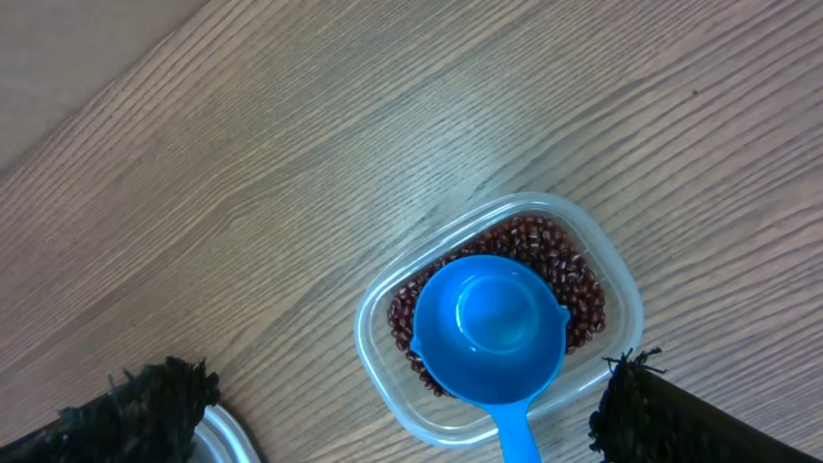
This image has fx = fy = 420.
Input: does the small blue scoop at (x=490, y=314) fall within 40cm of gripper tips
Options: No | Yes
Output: Yes
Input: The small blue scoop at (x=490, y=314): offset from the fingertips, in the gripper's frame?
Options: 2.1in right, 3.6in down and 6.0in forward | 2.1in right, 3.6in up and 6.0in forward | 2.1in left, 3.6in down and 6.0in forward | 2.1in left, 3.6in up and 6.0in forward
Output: 2.1in right, 3.6in down and 6.0in forward
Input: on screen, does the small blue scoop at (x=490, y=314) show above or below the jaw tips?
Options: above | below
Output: above
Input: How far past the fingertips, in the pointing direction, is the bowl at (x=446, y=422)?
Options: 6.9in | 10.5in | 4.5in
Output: 4.5in
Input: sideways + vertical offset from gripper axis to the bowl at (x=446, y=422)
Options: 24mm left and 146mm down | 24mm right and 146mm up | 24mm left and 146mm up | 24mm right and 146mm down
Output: 24mm right and 146mm down
